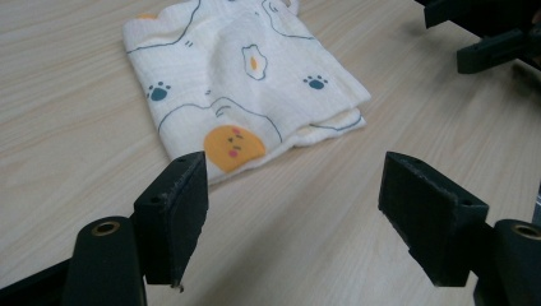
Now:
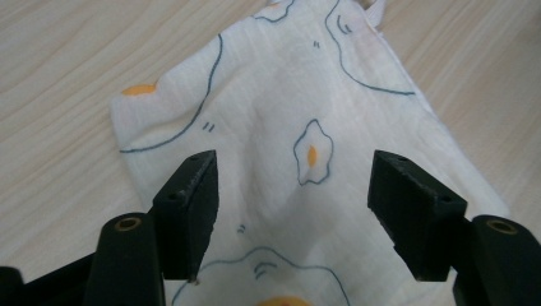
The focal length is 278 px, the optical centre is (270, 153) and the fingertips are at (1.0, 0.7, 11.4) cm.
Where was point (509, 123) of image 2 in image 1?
[375, 70]
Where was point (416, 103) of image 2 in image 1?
[314, 43]
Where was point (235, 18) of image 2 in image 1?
out of view
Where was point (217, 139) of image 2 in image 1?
[193, 50]
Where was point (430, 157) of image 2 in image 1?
[324, 67]
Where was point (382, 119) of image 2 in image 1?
[296, 50]
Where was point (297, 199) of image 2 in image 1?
[246, 85]
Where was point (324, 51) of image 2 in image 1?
[261, 17]
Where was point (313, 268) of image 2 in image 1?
[255, 114]
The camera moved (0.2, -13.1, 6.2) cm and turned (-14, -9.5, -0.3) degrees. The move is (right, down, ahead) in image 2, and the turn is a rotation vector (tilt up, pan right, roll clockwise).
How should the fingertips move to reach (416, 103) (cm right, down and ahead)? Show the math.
Same point in image 1: (314, 43)
Lens distortion: small
Without the rotation = (314, 43) rotated by (14, 9.5, 0.3) degrees = (375, -53)
Shift in y = -53 - 103 = -156 px
Pixels from centre = -53 - 153 = -206 px
Depth = (focal length * move down - pixels from centre * move ahead) / shift = (278 * (-13.1) - (-206) * 6.2) / (-156) = (-3641.8 - (-1277.2)) / (-156) = -2364.6 / (-156) = 15.2 cm
Right of the camera = (x - centre x) * depth / focal length = (416 - 270) * 15.2 / 278 = 8.0 cm
Down from the camera = (y - centre y) * depth / focal length = (103 - 153) * 15.2 / 278 = -2.7 cm
From the fingertips = (right, down, depth) - fingertips = (8.0, -2.7, 15.2) - (1.0, 0.7, 11.4) = (7.0, -3.4, 3.8) cm
Is that point where the fingertips would close? no
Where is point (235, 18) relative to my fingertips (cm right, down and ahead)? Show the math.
Same point in image 1: out of view, so can't triangulate
Depth ~ 16.6 cm
Right of the camera = (x - centre x) * depth / focal length = (235 - 270) * 16.6 / 278 = -2.1 cm
Down from the camera = (y - centre y) * depth / focal length = (18 - 153) * 16.6 / 278 = -8.1 cm
From the fingertips = (right, down, depth) - fingertips = (-2.1, -8.1, 16.6) - (1.0, 0.7, 11.4) = (-3.1, -8.8, 5.2) cm
Is that point where the fingertips would close? no
